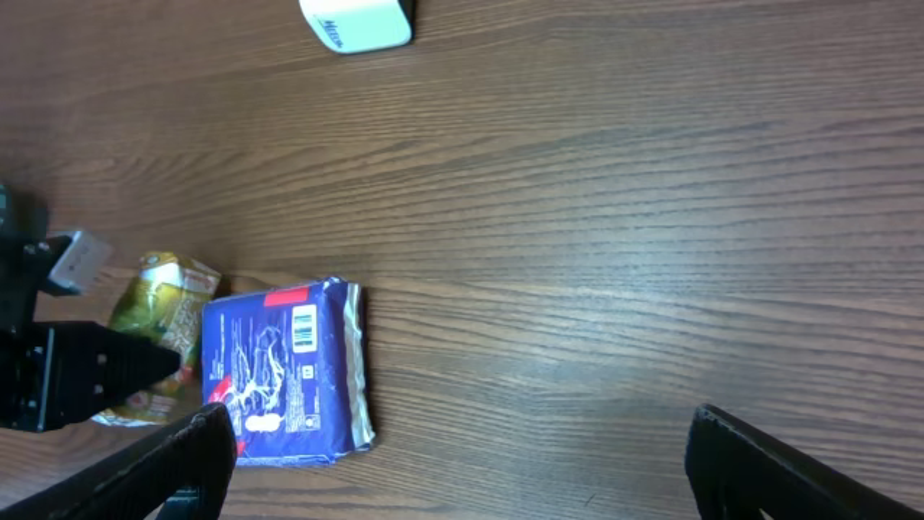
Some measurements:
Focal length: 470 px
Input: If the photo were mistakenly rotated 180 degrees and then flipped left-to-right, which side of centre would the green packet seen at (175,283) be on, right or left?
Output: left
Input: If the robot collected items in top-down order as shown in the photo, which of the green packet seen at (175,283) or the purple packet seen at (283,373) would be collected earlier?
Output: the green packet
